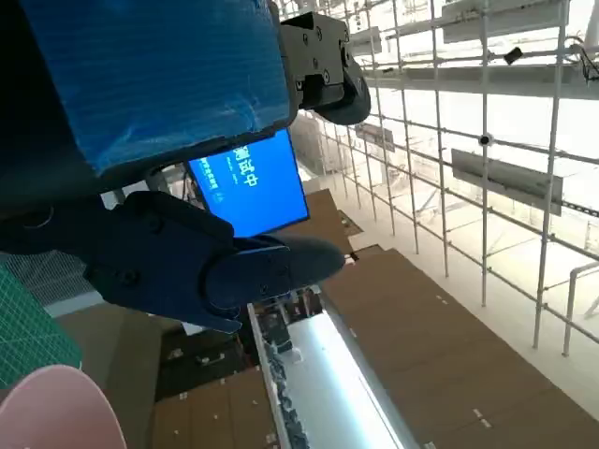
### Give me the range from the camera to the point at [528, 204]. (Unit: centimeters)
279.2 centimeters

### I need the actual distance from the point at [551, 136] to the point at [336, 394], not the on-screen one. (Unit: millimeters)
2420 millimeters

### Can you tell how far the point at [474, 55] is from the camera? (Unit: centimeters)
281.3 centimeters

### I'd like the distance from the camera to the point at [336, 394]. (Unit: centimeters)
289.5 centimeters

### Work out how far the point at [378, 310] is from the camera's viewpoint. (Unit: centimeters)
307.5 centimeters

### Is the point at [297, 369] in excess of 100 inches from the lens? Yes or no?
yes

